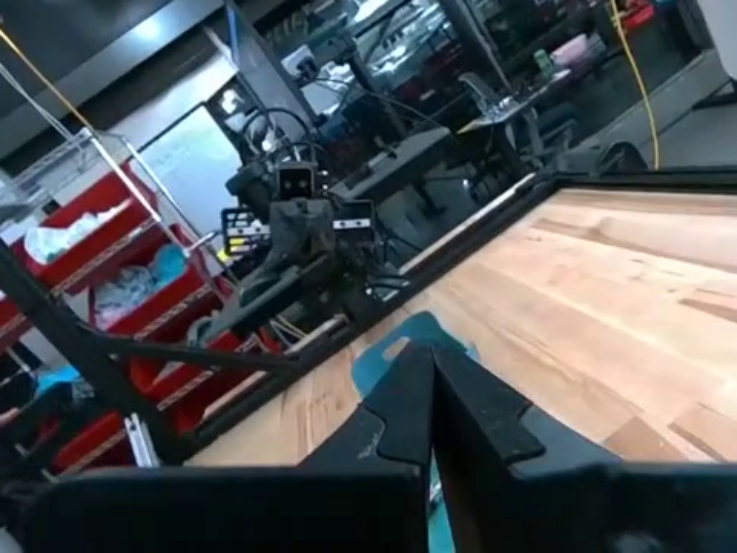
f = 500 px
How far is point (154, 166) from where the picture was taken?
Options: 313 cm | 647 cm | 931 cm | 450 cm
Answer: 313 cm
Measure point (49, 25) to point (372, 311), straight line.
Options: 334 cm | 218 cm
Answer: 334 cm
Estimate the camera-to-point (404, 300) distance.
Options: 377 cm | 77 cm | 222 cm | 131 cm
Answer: 77 cm
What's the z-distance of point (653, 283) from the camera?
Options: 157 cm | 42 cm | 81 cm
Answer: 42 cm
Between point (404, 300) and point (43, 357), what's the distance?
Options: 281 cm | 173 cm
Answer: 281 cm
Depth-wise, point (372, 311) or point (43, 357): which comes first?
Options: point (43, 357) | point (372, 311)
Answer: point (372, 311)
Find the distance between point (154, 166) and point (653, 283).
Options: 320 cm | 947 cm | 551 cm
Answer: 320 cm
